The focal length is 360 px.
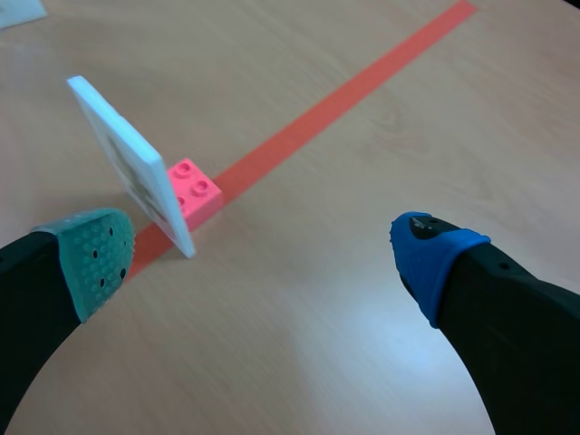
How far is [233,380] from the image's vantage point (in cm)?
18.4

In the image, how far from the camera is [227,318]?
0.649 feet

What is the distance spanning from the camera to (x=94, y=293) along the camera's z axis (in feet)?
0.33

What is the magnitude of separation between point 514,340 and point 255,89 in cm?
25.2

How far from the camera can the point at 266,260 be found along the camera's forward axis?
21.6cm

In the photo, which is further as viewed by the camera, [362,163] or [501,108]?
[501,108]

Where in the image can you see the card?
[127,163]

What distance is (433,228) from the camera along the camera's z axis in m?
0.10

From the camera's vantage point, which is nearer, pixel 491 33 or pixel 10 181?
pixel 10 181

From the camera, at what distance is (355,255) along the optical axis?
0.735 ft

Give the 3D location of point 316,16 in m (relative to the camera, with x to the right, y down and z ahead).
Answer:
(0.020, -0.184, 0.325)

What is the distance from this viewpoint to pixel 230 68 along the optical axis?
28.4 cm

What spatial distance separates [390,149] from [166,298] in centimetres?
18.6

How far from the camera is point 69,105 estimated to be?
0.25 meters

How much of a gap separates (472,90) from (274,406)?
0.962 ft

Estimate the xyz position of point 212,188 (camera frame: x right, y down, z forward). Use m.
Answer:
(-0.051, -0.016, 0.217)

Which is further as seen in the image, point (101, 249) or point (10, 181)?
point (10, 181)

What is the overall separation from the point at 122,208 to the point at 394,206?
177 millimetres
